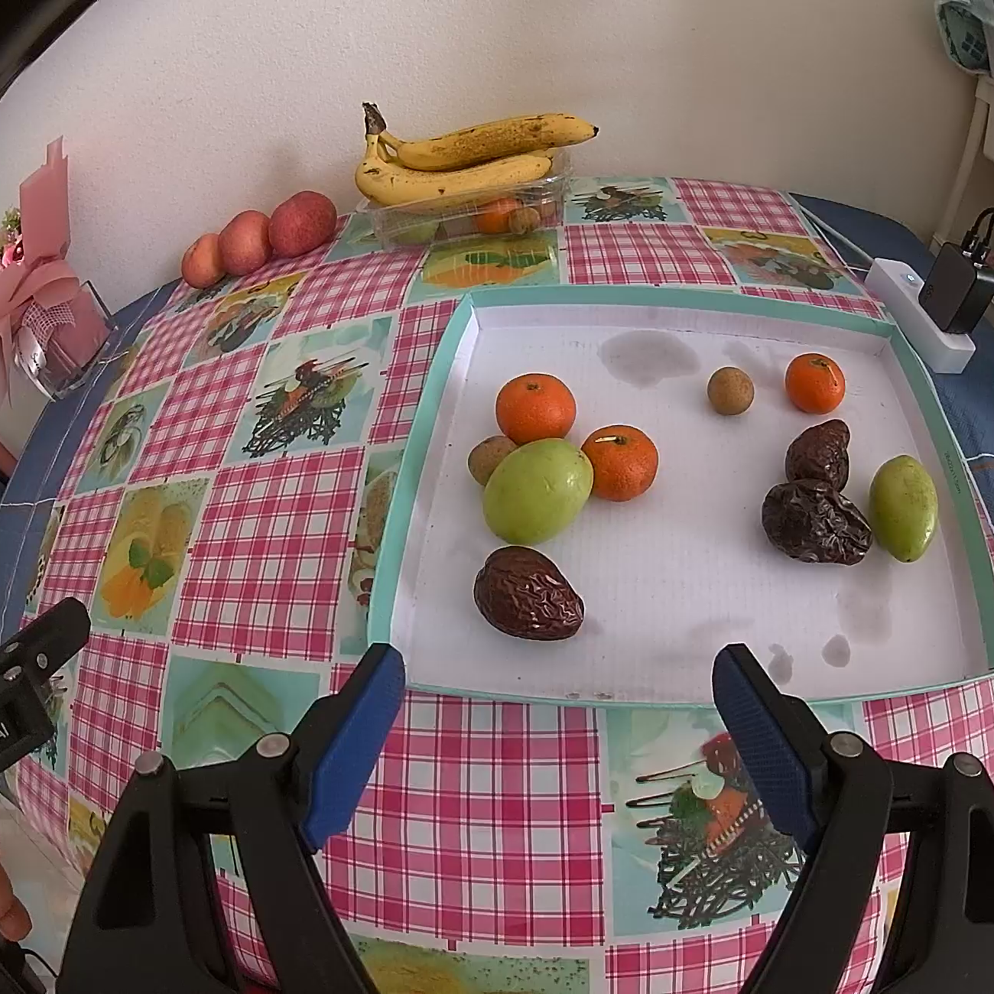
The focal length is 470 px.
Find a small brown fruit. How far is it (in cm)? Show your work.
Location: (482, 460)
Opposite edges: (472, 475), (505, 436)
Size in the image = √((505 − 472)² + (475 − 436)²) = 51 px
True size ≈ 2.4 cm
Distance = focal length × true size / size in the image = 470 × 2.4 / 51 = 22.1 cm
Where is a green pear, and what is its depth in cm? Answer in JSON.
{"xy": [903, 508], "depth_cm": 17.6}
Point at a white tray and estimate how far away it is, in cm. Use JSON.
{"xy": [678, 574], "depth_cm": 20.4}
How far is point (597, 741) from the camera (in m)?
0.18
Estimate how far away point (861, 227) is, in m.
0.37
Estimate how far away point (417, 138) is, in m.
0.37
